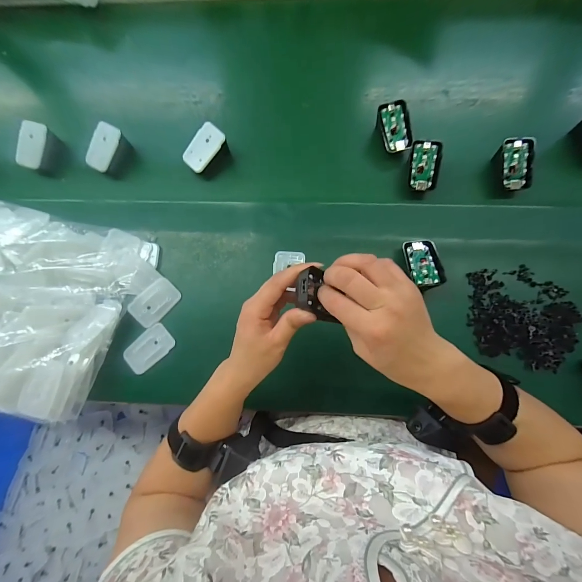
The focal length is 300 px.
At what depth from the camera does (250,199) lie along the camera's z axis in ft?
2.40

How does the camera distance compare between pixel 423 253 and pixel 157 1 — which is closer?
pixel 423 253

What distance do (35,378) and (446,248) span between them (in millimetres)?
563

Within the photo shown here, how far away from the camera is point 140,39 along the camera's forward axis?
0.56 meters

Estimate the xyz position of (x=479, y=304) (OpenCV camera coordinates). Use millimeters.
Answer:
(259, 18, 416)

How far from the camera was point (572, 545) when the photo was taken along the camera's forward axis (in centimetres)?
18.9

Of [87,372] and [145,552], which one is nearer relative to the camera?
[145,552]

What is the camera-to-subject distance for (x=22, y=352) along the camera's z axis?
1.182 ft

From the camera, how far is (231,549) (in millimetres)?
200

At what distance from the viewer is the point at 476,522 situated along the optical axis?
0.21 metres

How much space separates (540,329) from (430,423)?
0.780 ft

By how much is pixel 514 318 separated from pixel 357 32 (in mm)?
640

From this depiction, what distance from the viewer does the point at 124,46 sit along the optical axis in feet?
1.82

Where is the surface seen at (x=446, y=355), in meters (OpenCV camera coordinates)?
(0.132, 0.055, 0.256)

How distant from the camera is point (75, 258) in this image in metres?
0.41

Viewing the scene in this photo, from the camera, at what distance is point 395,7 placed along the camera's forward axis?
1.982 ft

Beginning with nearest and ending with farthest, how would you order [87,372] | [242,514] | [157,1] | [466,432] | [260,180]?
[242,514] < [466,432] < [87,372] < [157,1] < [260,180]

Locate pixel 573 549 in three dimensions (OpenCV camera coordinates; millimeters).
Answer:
(176, 160, 188)

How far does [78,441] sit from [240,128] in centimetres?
73.8

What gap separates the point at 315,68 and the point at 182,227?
1.588 ft

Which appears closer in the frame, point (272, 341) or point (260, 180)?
point (272, 341)

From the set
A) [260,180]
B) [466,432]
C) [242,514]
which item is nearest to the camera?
[242,514]

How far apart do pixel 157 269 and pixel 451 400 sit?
39.8cm
